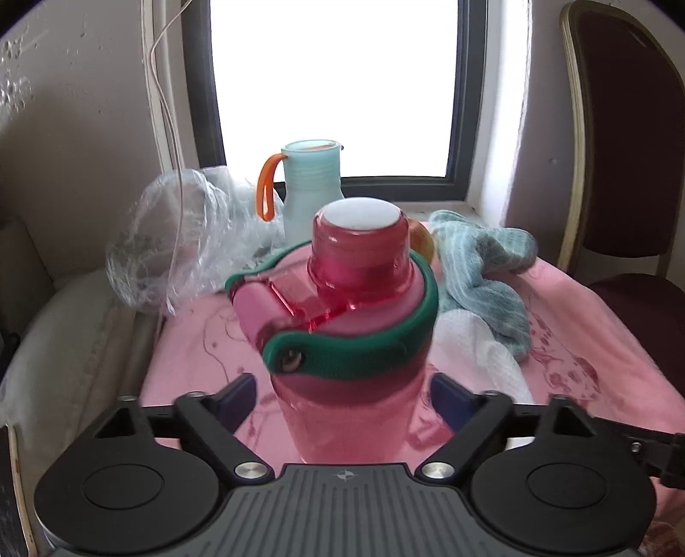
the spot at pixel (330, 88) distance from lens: 17.4 inches
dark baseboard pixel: Dark baseboard not visible
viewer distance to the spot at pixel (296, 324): 3.5 inches
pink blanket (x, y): (599, 342)
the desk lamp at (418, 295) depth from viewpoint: Not visible
